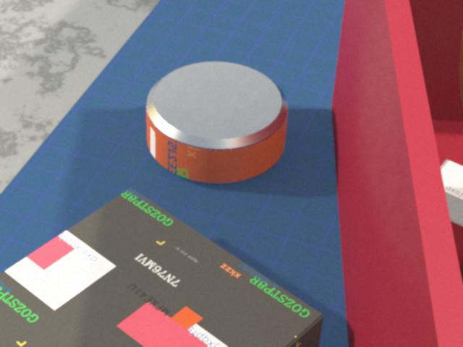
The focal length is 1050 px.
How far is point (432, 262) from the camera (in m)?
0.342
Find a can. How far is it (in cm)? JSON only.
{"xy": [216, 123], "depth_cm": 61.1}
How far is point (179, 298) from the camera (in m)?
0.514
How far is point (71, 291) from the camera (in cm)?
51.4
